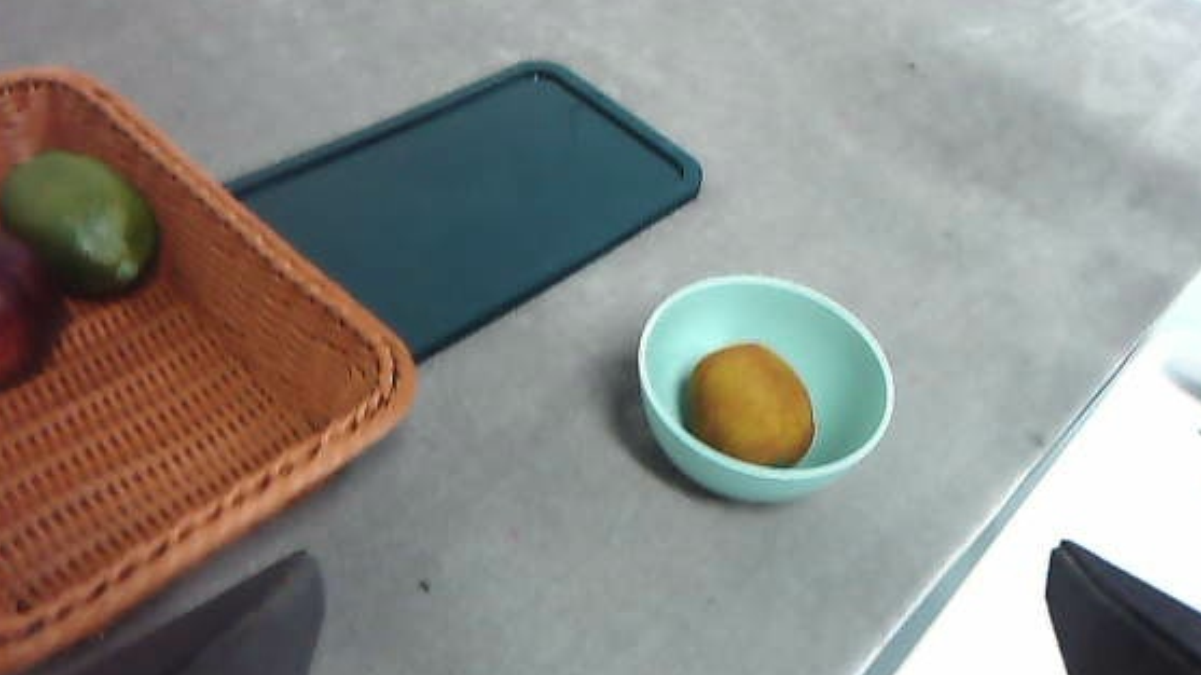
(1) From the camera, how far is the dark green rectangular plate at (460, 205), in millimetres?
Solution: 569 millimetres
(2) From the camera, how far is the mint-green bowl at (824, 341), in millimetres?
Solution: 493 millimetres
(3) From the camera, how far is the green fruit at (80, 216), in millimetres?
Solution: 436 millimetres
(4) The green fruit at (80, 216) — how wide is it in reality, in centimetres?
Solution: 4.9 centimetres
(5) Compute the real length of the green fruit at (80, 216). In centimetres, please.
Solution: 7.4 centimetres
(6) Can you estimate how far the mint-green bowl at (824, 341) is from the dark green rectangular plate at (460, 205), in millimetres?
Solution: 229 millimetres
